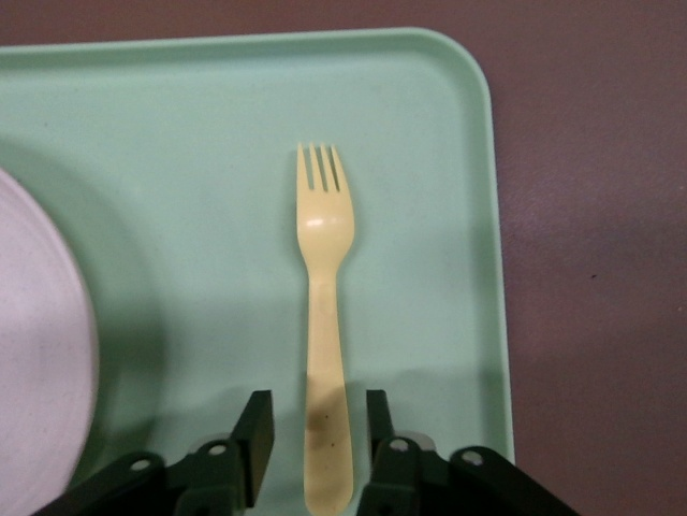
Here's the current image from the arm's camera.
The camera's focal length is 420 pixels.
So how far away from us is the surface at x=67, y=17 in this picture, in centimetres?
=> 18.9
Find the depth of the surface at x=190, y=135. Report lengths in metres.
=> 0.186
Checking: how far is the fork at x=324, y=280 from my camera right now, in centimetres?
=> 17.6
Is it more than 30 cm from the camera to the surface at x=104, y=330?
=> no
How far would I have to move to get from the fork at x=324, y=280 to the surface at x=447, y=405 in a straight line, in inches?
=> 3.0
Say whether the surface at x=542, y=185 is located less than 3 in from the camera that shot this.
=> no
